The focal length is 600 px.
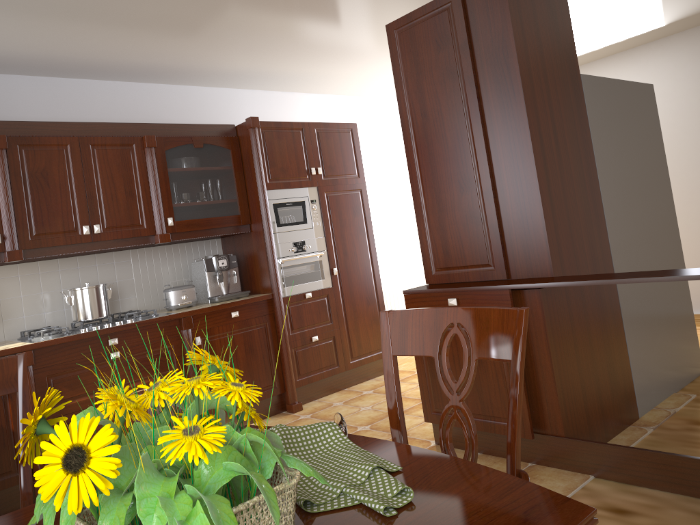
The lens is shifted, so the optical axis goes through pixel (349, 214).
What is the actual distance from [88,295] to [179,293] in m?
0.59

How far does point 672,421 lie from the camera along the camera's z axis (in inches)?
115

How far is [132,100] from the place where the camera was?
4304mm

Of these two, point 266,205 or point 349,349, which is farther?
point 349,349

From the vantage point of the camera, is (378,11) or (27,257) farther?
(378,11)

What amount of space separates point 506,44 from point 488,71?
145mm

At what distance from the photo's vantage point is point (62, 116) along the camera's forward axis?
397 cm

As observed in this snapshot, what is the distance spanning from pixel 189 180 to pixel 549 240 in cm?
239

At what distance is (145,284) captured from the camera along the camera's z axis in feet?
13.7

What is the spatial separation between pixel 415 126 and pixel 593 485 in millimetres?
1812

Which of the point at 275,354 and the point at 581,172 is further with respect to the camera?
the point at 275,354

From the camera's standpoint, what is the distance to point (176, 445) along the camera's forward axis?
1.91 ft

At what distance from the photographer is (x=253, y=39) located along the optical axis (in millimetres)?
3844

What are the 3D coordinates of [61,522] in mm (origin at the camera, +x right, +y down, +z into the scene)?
(-277, 295, 579)

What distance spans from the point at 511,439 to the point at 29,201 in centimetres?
317

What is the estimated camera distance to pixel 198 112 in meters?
4.64

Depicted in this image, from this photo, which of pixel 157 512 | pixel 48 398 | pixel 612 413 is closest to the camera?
pixel 157 512

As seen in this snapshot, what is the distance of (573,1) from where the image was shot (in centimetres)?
403

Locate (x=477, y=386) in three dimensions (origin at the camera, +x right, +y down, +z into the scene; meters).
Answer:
(0.59, 0.79, 2.77)

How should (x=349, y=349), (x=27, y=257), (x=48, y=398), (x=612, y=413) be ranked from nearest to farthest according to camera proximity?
(x=48, y=398)
(x=612, y=413)
(x=27, y=257)
(x=349, y=349)

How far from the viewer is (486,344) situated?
1.05 m

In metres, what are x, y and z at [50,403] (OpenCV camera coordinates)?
(-0.34, 0.22, 0.69)

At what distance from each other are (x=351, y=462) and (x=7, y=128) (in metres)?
3.21
